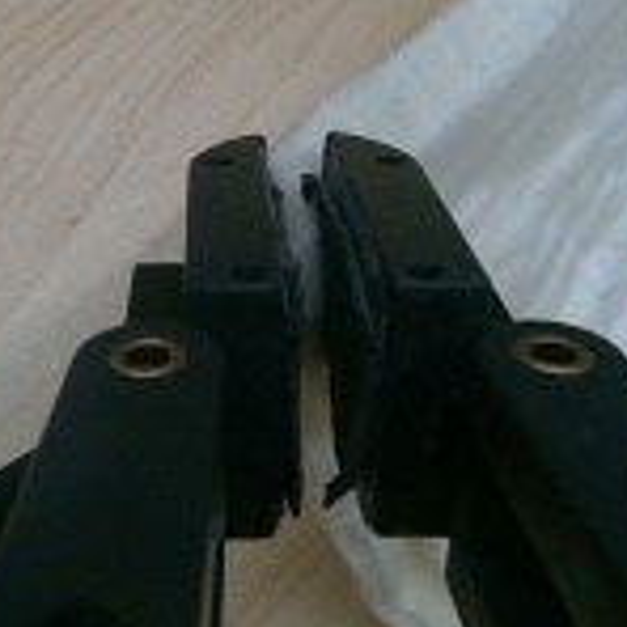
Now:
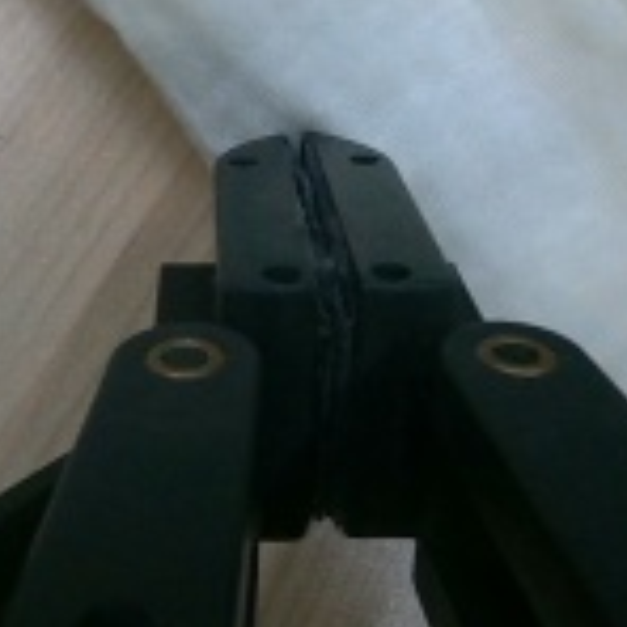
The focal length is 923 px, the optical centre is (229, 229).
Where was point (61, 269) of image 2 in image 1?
out of view
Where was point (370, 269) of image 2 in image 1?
on the gripper
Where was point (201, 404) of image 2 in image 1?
on the gripper
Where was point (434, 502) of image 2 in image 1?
on the gripper
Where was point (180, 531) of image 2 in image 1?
on the gripper
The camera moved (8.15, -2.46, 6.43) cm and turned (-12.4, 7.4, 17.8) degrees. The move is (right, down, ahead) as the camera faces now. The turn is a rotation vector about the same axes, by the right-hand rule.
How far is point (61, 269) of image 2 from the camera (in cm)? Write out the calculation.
Same point in image 1: out of view, so can't triangulate
Depth by eye: about 11.0 cm
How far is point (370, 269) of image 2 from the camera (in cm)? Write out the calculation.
Same point in image 1: it moves with the camera, so can't triangulate
Depth by eye: about 7.9 cm
